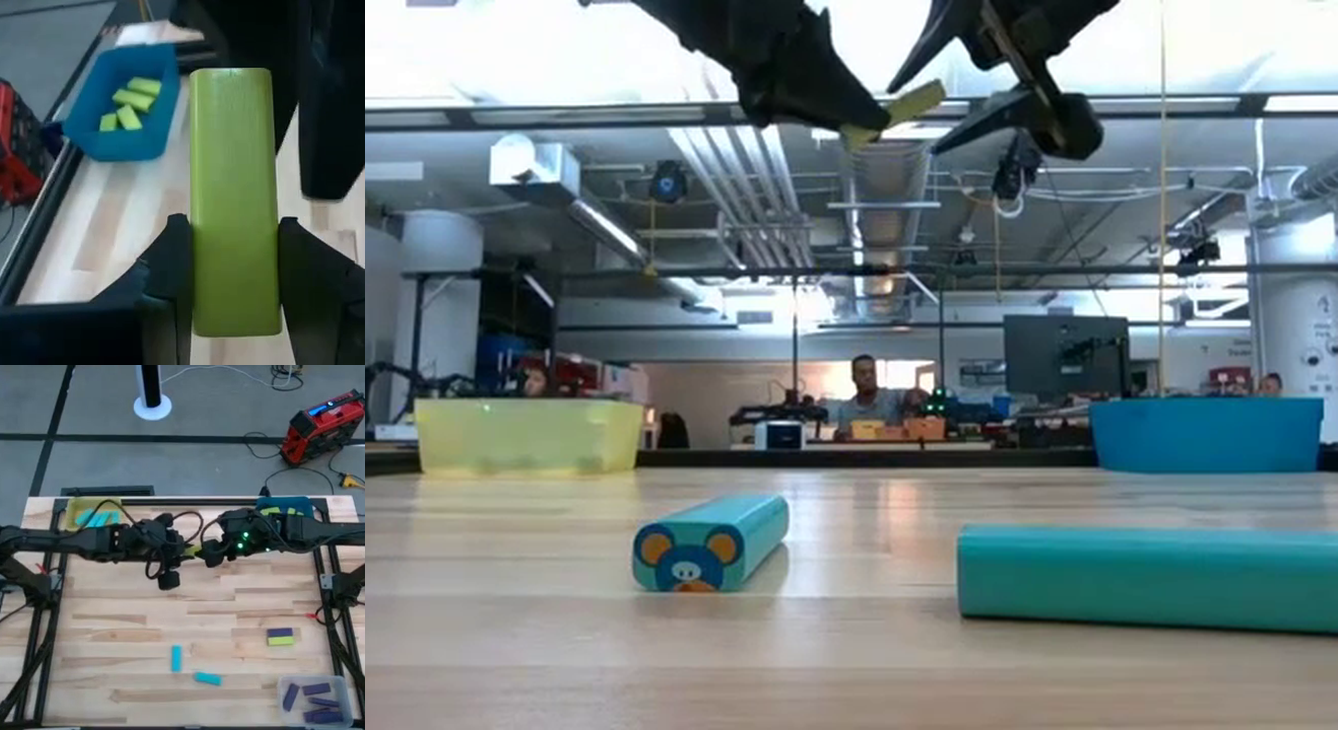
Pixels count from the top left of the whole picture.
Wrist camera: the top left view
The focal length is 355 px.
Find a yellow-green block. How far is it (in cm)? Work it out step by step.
Location: (233, 196)
Edges: (228, 69), (237, 336)
Size in pixels = √((237 − 228)² + (336 − 69)²) = 267 px
Actual size ≈ 7.6 cm
Distance from the camera = focal length × actual size / size in pixels = 355 × 7.6 / 267 = 10.1 cm
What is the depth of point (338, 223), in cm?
36.8
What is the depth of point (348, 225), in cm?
36.4
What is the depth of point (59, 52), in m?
2.510
